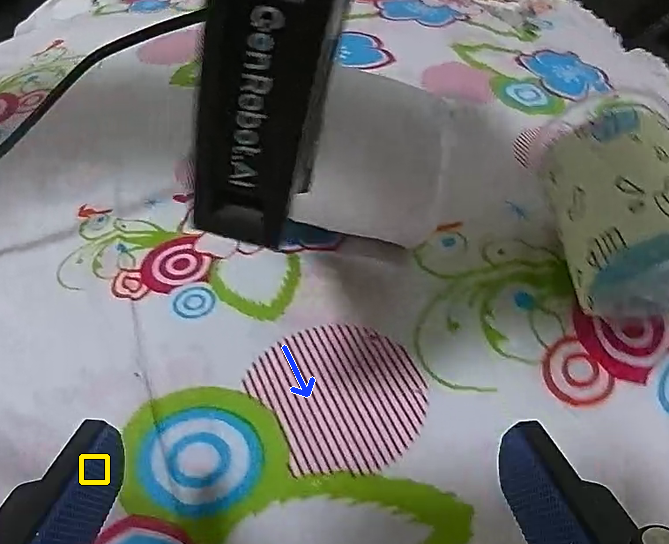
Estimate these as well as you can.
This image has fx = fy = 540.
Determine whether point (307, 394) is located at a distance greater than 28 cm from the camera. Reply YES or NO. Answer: NO
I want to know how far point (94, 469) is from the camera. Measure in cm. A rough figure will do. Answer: 10 cm
